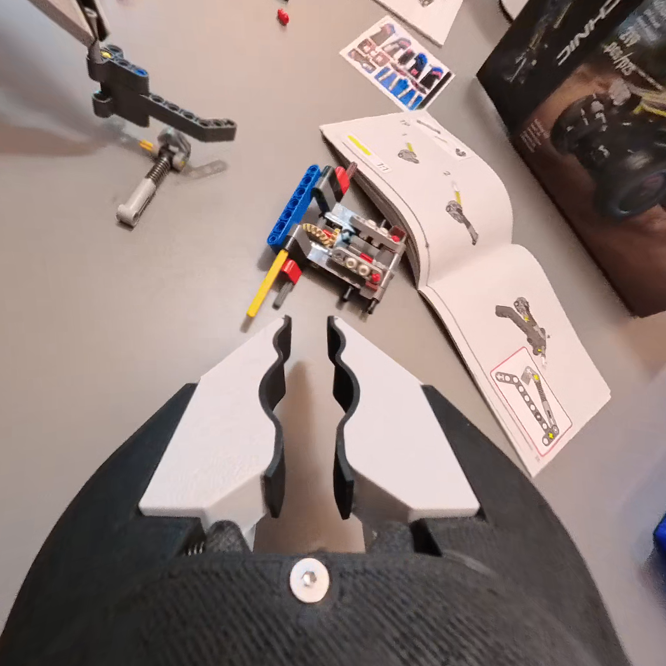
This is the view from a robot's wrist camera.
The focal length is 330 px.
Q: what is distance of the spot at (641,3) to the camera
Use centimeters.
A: Estimated at 23.2cm.
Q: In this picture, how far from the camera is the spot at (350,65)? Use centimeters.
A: Depth: 27.2cm.
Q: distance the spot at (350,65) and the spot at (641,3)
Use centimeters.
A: About 18.2cm.
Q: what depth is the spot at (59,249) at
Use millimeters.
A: That's 151mm.
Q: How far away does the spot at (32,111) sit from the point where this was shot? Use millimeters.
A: The camera is 167mm from the spot at (32,111).
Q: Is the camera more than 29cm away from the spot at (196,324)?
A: No.
